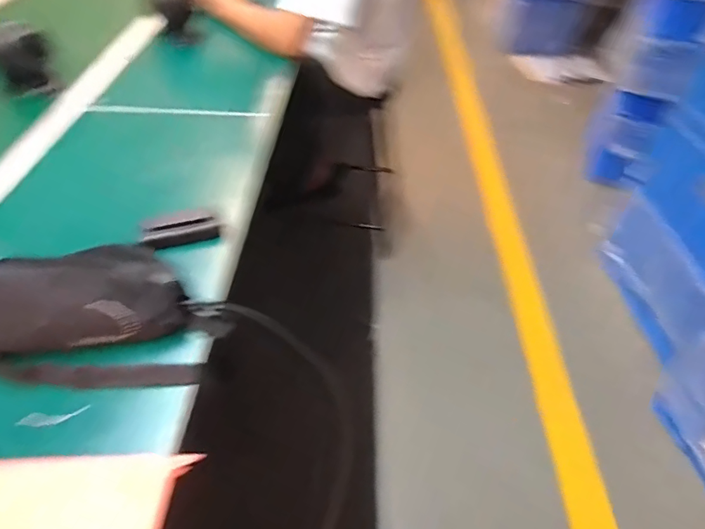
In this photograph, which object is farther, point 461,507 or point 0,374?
point 461,507

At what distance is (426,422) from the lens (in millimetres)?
1424

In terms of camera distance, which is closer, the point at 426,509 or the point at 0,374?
the point at 0,374

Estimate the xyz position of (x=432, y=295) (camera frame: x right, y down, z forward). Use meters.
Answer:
(0.271, 0.106, 1.580)

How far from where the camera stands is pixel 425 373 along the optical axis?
1467 mm

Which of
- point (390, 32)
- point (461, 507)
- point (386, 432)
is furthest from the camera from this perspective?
point (386, 432)

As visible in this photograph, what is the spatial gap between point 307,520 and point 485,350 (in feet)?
3.211

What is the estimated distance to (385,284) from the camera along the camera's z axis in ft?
5.279

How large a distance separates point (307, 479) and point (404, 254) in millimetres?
1088

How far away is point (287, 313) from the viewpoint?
1176 millimetres

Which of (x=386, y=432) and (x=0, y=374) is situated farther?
(x=386, y=432)

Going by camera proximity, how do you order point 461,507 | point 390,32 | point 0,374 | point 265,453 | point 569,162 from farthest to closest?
point 569,162 → point 461,507 → point 390,32 → point 265,453 → point 0,374

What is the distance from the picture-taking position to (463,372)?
144.1cm

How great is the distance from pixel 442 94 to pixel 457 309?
34.21 inches

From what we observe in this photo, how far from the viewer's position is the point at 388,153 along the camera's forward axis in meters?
1.696

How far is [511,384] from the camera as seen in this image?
1.378 m

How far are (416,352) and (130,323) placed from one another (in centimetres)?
113.9

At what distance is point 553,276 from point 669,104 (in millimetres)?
1084

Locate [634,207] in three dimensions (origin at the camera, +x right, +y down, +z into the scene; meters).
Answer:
(0.894, -0.182, 1.484)

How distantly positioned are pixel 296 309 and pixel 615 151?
4.257 feet

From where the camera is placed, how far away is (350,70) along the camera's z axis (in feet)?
3.608

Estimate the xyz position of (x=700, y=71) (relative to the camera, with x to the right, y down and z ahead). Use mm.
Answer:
(960, -533, 1291)

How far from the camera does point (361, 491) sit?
3.379 ft
